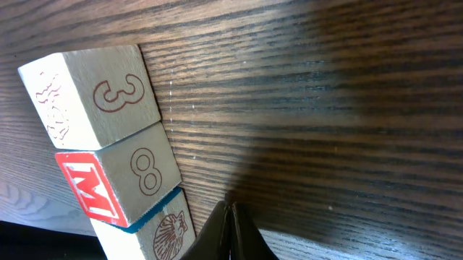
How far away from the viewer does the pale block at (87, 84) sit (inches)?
3 inches

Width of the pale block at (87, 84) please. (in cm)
4 centimeters

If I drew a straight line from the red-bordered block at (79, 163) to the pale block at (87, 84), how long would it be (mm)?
29 millimeters

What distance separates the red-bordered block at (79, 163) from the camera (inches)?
3 inches

